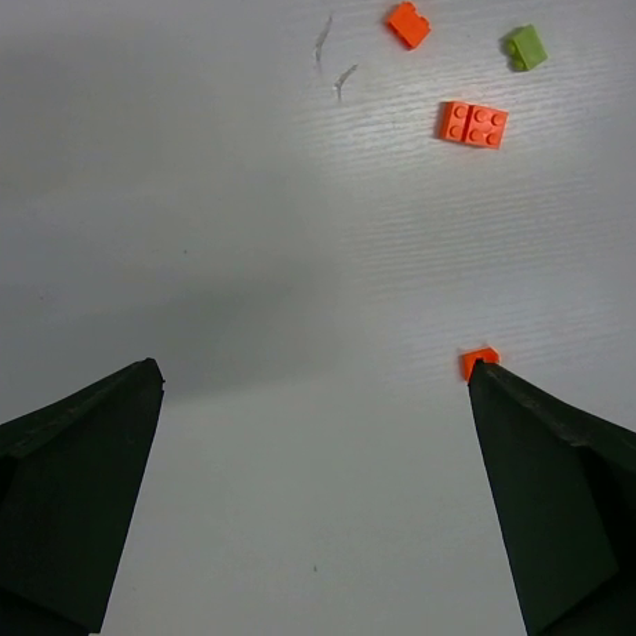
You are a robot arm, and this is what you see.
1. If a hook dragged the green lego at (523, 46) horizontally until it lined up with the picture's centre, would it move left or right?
left
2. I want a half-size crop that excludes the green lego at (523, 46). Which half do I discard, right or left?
right
